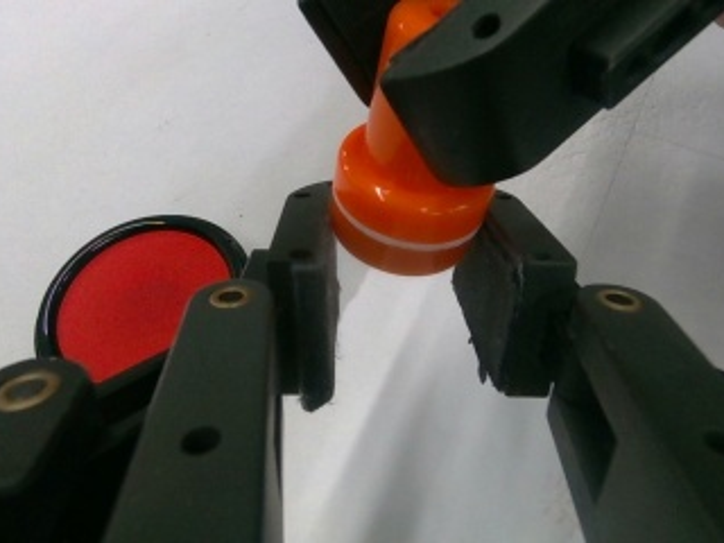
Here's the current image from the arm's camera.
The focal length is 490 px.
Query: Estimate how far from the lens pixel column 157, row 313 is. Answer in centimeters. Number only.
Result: 15.3
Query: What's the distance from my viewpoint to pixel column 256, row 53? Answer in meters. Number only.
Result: 0.238
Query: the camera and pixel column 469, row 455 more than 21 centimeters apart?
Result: Nope.
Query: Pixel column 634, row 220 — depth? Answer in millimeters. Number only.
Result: 176
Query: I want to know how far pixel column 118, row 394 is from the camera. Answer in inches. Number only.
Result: 2.4
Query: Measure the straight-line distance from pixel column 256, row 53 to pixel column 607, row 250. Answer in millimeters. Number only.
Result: 182
